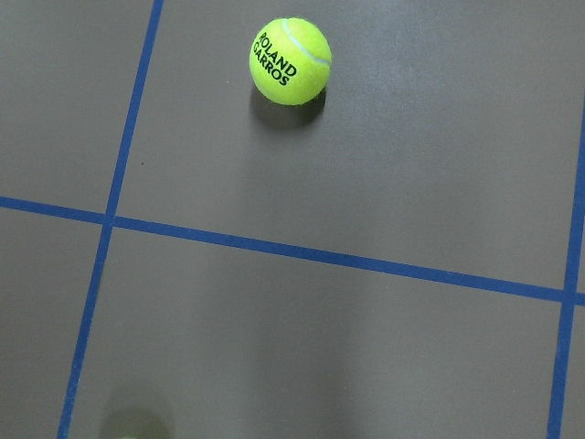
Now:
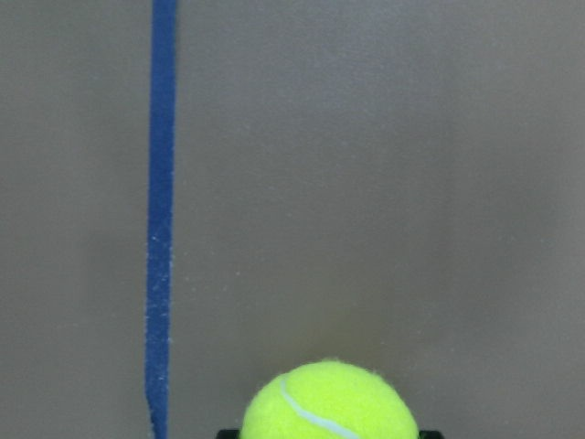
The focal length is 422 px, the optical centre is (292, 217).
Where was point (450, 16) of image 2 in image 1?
[203, 274]
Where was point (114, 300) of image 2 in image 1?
[35, 392]
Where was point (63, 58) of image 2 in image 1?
[34, 275]
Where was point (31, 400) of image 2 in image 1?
out of view
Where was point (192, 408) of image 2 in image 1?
out of view
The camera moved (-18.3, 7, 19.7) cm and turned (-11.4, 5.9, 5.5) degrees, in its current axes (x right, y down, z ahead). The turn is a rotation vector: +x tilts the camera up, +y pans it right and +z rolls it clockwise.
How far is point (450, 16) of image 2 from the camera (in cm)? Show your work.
Match in image 1: (203, 274)
Lens distortion: small
With the camera's turn undone = (203, 274) rotated by (11.4, -5.9, -5.5) degrees = (159, 201)
Parallax in x = 159 - 450 = -291 px
Pixels from centre = 159 - 292 = -133 px
Depth = (focal length * move right - pixels from centre * move ahead) / parallax = (422 * (-18.3) - (-133) * 19.7) / (-291) = (-7722.6 - (-2620.1)) / (-291) = -5102.5 / (-291) = 17.5 cm
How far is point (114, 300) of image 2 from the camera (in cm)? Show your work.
Match in image 1: (35, 392)
Lens distortion: small
With the camera's turn undone = (35, 392) rotated by (11.4, -5.9, -5.5) degrees = (6, 333)
Parallax in x = 6 - 114 = -108 px
Pixels from centre = 6 - 292 = -286 px
Depth = (focal length * move right - pixels from centre * move ahead) / parallax = (422 * (-18.3) - (-286) * 19.7) / (-108) = (-7722.6 - (-5634.2)) / (-108) = -2088.4 / (-108) = 19.3 cm
